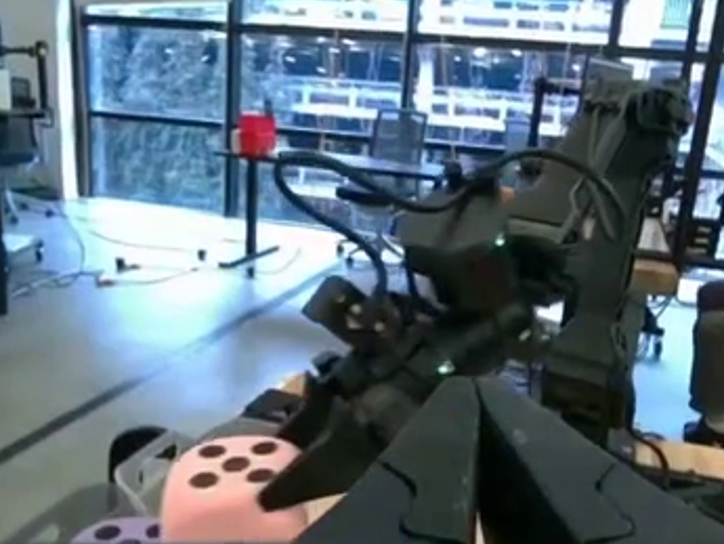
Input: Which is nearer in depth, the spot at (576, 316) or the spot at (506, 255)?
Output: spot at (506, 255)
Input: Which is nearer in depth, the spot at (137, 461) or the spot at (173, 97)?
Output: spot at (137, 461)
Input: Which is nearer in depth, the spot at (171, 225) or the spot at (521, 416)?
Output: spot at (521, 416)
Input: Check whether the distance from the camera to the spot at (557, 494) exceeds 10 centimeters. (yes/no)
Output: no
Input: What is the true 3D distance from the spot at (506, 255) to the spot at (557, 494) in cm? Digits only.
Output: 34.6
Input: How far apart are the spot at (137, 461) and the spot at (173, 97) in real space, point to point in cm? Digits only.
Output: 523.4
